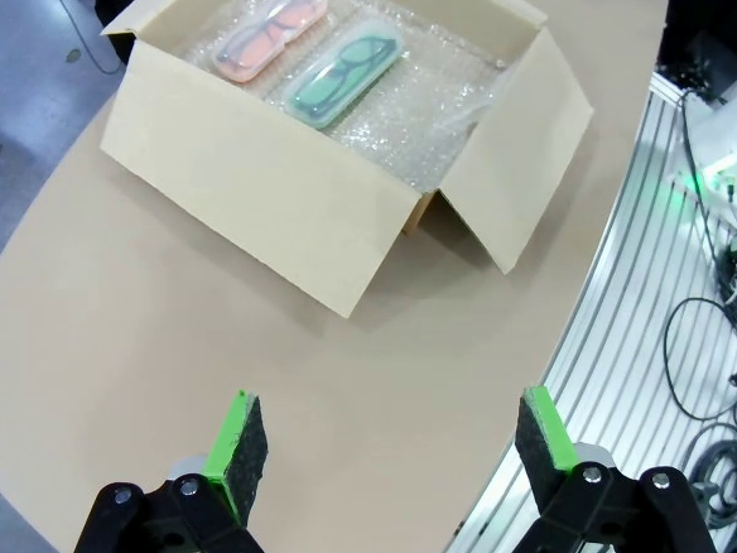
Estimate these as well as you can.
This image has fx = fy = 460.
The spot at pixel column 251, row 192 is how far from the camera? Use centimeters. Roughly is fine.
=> around 40 centimeters
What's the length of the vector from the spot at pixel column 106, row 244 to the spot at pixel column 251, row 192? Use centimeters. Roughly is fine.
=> around 19 centimeters
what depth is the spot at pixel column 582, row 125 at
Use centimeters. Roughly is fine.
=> around 46 centimeters
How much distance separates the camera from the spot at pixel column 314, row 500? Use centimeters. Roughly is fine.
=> around 39 centimeters
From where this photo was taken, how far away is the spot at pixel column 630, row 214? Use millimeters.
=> around 648 millimeters
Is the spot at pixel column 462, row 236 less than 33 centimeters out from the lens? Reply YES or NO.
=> NO
